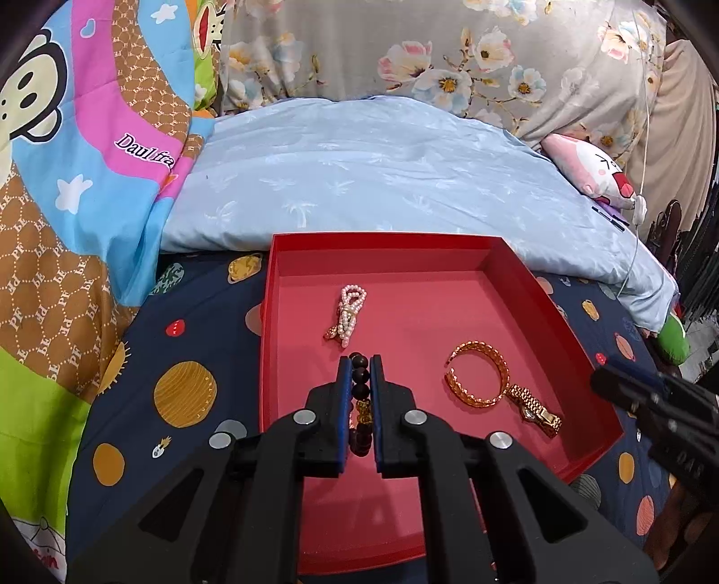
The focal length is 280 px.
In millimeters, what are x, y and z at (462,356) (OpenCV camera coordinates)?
(86, 54, 218)

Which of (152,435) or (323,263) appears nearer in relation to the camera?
(152,435)

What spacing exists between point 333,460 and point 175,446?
0.497 ft

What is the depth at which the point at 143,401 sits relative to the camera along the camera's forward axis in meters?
0.15

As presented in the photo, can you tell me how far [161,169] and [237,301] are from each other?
23.6 centimetres

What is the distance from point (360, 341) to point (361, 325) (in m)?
0.02

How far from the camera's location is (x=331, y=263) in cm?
25.7

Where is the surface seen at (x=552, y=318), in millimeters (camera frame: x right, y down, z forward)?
(174, 24, 206)

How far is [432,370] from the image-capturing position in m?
0.20

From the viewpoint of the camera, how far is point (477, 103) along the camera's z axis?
79.5cm

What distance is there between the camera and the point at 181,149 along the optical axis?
1.092 feet

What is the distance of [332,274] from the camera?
0.27 meters

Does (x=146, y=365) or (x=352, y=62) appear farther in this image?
(x=352, y=62)

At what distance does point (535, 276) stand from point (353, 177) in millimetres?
286

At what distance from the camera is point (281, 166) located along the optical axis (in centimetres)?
36.1

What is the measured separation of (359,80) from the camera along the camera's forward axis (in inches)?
29.80

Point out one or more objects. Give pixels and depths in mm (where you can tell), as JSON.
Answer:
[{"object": "pale blue quilt", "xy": [382, 171], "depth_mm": 397}, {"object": "navy planet-print sheet", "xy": [189, 355], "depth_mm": 188}, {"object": "monkey-print blanket", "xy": [81, 135]}, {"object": "dark beaded bracelet", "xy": [361, 395]}, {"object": "pink-and-white plush toy", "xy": [593, 169]}]

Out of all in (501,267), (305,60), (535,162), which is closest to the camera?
(501,267)
